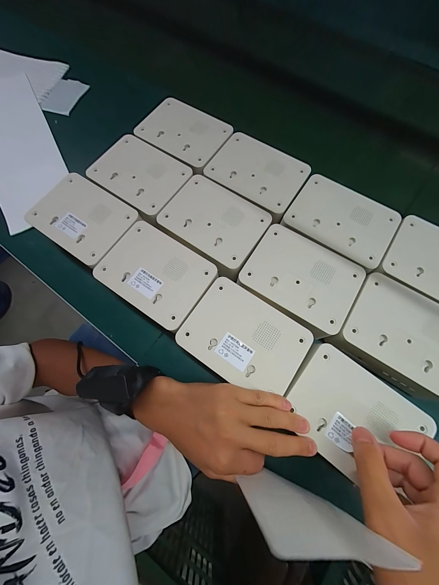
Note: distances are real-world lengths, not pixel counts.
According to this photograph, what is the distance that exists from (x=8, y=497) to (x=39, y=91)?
2.188ft

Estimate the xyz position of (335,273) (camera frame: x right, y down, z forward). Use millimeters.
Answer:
(151, -24, 273)

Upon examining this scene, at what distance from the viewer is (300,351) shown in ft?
0.812

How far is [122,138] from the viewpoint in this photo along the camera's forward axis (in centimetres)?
33.0

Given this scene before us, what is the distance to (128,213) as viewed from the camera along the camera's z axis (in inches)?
11.79

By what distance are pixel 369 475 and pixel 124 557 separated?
0.250 m

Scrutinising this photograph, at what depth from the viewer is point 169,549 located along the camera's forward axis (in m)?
0.547

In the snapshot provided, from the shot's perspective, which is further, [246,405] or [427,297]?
[427,297]

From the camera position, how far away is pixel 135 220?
297mm

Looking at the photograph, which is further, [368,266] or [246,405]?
[368,266]

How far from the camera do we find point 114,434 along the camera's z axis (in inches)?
14.04

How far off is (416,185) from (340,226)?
0.531 metres

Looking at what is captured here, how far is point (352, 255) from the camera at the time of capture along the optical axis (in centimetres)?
28.0

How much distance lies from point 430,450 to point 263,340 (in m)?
0.166

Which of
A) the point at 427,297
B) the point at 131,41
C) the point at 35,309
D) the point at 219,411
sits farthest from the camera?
the point at 35,309

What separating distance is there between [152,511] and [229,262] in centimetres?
40.8

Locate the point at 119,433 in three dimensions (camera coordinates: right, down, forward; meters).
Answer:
(-0.171, 0.242, 0.362)

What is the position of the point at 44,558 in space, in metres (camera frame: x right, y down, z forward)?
(-0.158, 0.241, 0.190)

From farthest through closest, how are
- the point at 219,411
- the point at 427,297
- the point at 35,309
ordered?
1. the point at 35,309
2. the point at 427,297
3. the point at 219,411

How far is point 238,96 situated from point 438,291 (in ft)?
2.412

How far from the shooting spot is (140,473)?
0.341 m

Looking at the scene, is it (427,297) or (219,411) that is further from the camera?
(427,297)

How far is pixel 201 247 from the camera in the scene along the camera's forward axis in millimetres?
283
